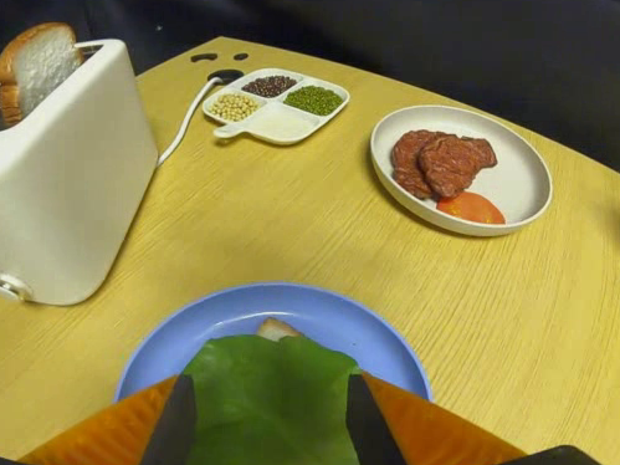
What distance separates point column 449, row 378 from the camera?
about 26.9 centimetres

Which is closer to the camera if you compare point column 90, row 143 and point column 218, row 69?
point column 90, row 143

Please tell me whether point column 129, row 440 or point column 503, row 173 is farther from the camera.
point column 503, row 173

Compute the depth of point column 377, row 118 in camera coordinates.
about 48.4 centimetres

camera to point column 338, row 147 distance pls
about 44.2 centimetres

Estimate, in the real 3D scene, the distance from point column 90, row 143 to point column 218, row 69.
about 39.5 centimetres

